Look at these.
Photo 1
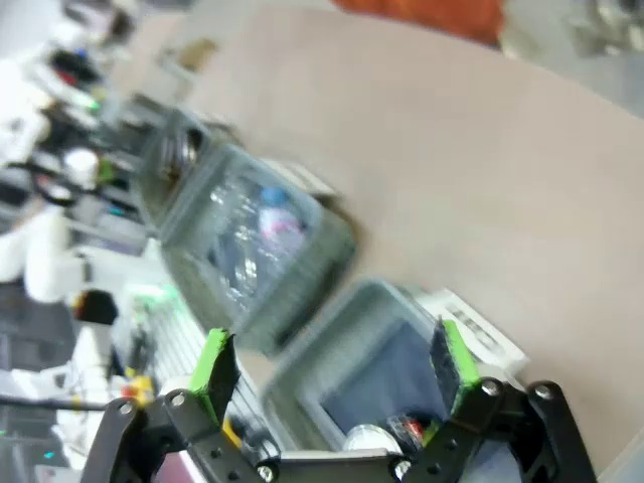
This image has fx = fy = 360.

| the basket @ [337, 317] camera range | 0.395 metres |
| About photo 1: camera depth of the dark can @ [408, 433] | 0.343 metres |
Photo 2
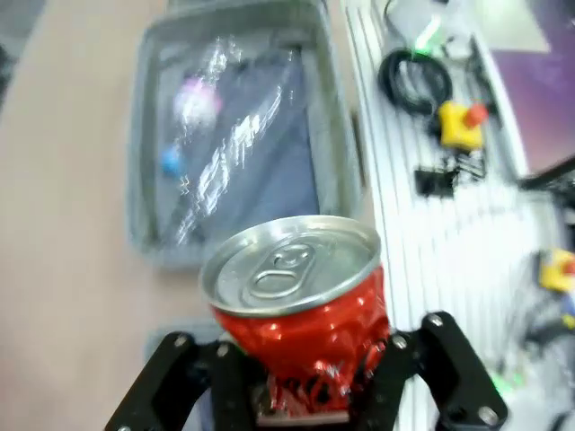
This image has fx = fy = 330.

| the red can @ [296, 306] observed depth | 0.097 metres |
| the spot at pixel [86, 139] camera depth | 0.386 metres |
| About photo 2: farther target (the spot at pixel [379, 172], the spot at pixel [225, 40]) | the spot at pixel [379, 172] |
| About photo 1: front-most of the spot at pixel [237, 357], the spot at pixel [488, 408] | the spot at pixel [488, 408] |
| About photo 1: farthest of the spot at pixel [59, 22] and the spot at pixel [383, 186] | the spot at pixel [59, 22] |
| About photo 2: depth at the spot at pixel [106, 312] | 0.343 metres |
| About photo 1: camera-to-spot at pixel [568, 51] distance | 1.086 metres |
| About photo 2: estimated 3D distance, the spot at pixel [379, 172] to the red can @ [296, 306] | 0.504 metres |
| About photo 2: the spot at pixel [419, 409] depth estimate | 0.479 metres |
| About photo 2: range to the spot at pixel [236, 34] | 0.387 metres |
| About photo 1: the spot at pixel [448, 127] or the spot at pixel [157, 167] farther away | the spot at pixel [157, 167] |
